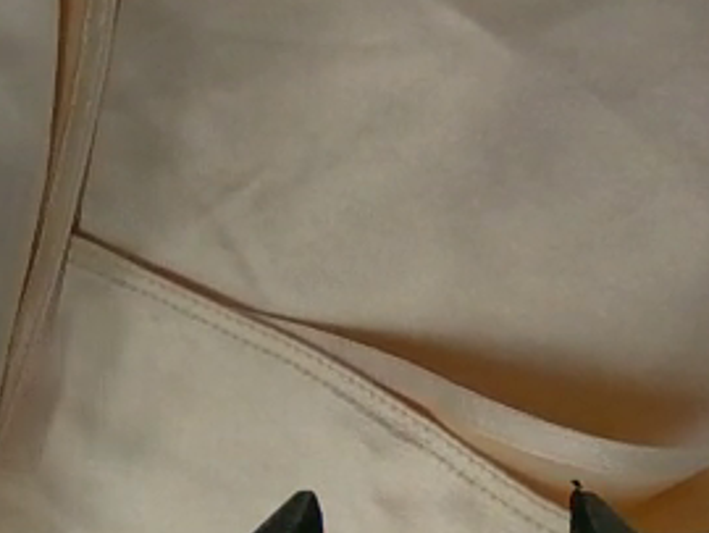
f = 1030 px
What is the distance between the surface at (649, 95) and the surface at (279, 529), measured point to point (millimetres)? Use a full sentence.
The segment joining the surface at (649, 95) and the surface at (279, 529) has a length of 130 millimetres.

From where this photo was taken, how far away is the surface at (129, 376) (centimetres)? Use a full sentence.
The surface at (129, 376) appears at a camera distance of 27.9 centimetres.

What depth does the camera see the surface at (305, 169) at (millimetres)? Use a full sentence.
The distance between the lens and the surface at (305, 169) is 247 millimetres.

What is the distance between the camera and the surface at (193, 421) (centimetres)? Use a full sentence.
Looking through the camera, the surface at (193, 421) is about 27.4 centimetres away.

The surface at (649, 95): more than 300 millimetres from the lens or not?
no

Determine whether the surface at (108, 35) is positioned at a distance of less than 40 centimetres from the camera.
yes

